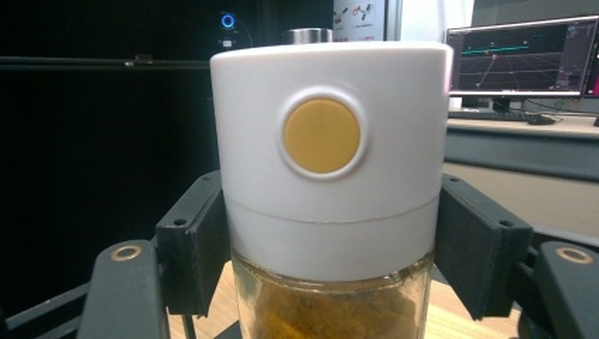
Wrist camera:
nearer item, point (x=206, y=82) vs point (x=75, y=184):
point (x=75, y=184)
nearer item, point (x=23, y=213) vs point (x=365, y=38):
point (x=23, y=213)
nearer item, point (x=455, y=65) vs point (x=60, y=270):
point (x=60, y=270)
